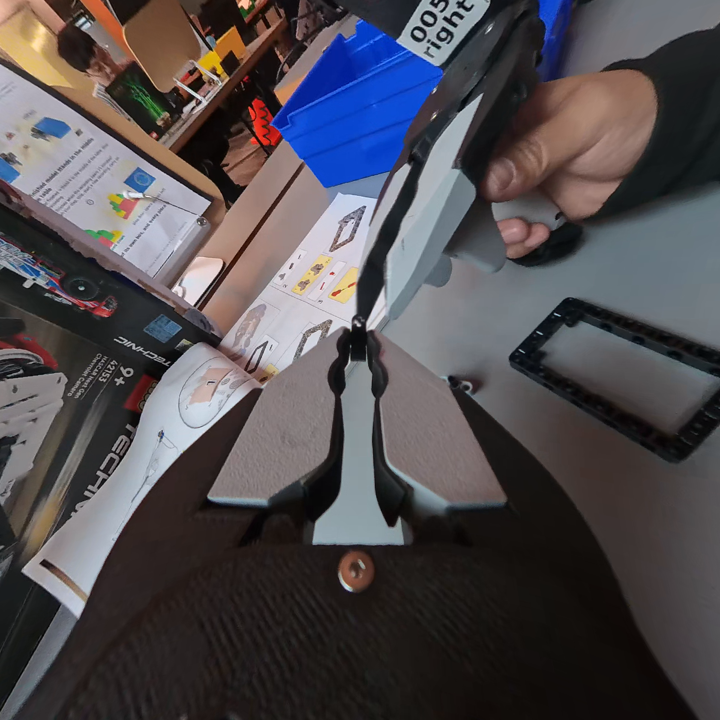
1. Tell me how far into the scene the grey table @ [660, 570] sits, measured from the camera. Use inches. Roughly is fine. Use a full sentence.
The distance from the camera to the grey table @ [660, 570] is 5 in.
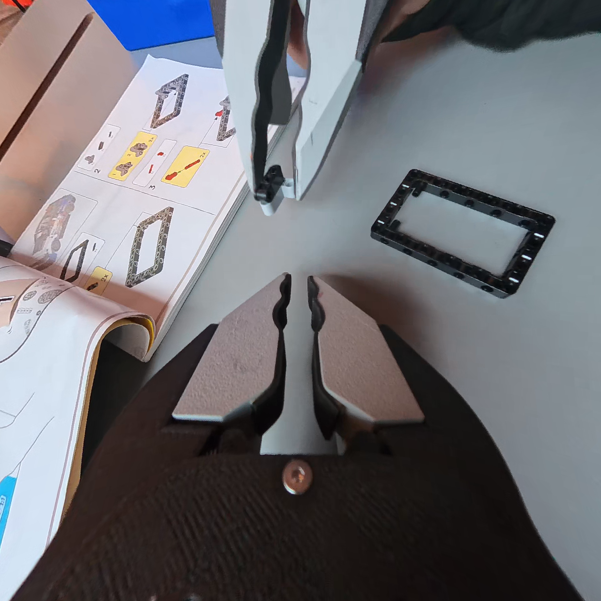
2. Tell me how far into the scene the cardboard box @ [48, 81] sits, measured from the camera. Use inches. Roughly is fine. Use a full sentence.
The distance from the camera to the cardboard box @ [48, 81] is 13 in.
